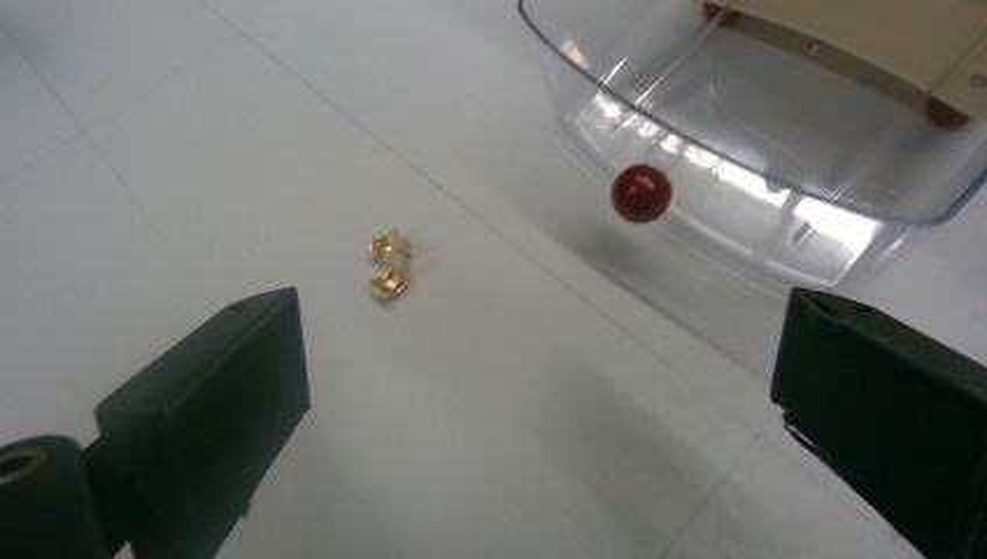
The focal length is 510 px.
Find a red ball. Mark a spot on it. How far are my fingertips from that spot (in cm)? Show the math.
Where the fingertips would meet: at (532, 308), depth ≈ 11.2 cm
Red ball: at (643, 187), depth ≈ 14.3 cm
Forward = object depth − fingertip depth = 14.3 − 11.2 = 3.1 cm
Right of the fingertips ≈ 3.4 cm
Down from the fingertips ≈ -3.2 cm
Straight-line distance = √(forward² + right² + down²) = √(3.1² + 3.4² + (-3.2)²) = 5.6 cm
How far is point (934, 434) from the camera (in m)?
0.06
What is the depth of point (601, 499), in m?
0.14
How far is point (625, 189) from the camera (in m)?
0.14
